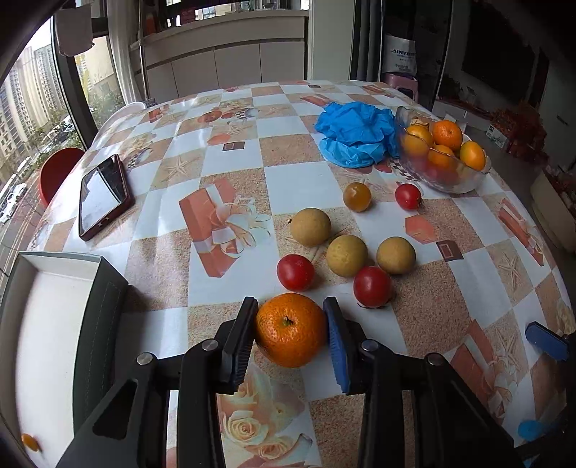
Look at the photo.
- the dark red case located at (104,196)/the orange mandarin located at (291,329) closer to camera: the orange mandarin
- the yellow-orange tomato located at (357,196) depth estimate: 16 centimeters
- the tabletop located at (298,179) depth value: 20 centimeters
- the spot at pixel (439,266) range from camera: 14 centimeters
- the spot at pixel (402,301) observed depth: 13 centimeters
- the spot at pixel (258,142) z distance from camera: 24 centimeters
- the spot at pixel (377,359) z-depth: 7 centimeters
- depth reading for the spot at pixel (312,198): 18 centimeters
